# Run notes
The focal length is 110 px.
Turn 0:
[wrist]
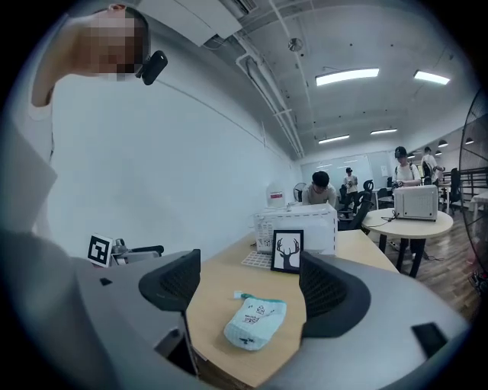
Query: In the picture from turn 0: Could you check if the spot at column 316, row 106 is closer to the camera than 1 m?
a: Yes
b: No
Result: b
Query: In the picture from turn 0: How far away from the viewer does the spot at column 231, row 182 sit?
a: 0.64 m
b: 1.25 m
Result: b
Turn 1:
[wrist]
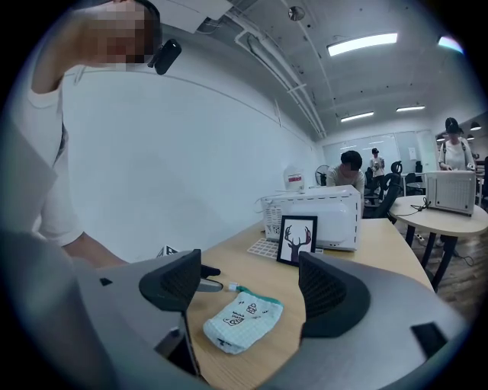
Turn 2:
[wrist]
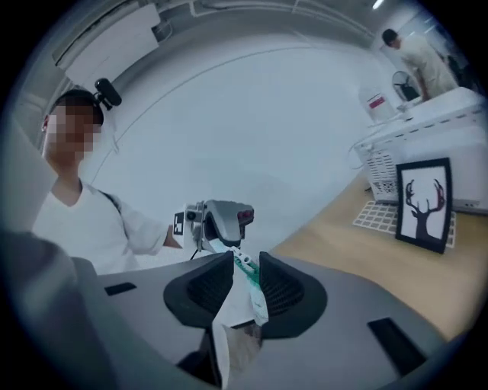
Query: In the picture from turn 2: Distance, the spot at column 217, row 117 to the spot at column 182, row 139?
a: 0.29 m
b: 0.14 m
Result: a
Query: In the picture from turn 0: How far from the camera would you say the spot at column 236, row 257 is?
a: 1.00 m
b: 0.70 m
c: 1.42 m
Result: b
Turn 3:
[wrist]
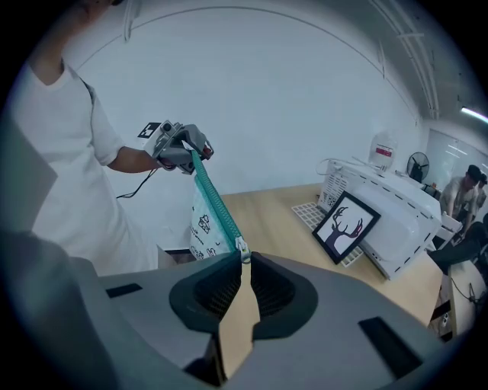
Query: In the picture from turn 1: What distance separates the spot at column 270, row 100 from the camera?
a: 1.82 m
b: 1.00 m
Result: a
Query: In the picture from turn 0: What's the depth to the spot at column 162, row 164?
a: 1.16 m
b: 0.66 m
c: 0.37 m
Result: b
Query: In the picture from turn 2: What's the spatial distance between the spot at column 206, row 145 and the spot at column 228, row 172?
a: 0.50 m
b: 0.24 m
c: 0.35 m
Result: b
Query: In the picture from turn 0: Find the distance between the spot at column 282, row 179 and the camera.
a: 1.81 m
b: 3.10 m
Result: b
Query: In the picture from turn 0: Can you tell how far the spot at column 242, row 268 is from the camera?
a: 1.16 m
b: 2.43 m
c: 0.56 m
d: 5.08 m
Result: c
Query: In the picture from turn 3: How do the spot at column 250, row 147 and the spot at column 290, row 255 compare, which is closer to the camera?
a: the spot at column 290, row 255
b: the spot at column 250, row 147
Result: a
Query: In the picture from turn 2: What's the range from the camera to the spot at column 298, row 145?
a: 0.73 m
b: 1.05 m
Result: a
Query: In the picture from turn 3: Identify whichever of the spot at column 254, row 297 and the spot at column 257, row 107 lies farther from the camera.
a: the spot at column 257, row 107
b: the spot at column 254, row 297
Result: a
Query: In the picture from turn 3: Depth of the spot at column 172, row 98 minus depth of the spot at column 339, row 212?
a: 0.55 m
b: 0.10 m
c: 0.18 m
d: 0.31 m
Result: c
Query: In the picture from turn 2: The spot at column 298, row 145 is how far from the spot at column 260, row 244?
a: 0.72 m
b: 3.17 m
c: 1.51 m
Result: a
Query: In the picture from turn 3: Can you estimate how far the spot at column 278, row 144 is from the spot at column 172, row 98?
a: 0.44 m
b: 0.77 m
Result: b
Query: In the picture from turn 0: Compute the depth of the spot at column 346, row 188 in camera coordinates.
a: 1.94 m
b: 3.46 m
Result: b
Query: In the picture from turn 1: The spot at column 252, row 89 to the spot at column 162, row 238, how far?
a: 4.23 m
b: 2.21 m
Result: b
